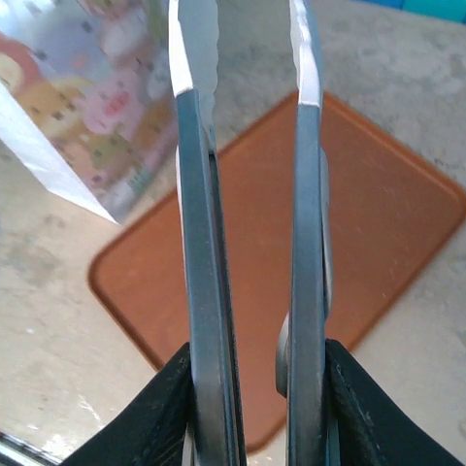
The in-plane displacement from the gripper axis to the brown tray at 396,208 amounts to 15.7 centimeters to the right and 10.8 centimeters down.
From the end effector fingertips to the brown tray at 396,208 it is 38.6 centimeters.
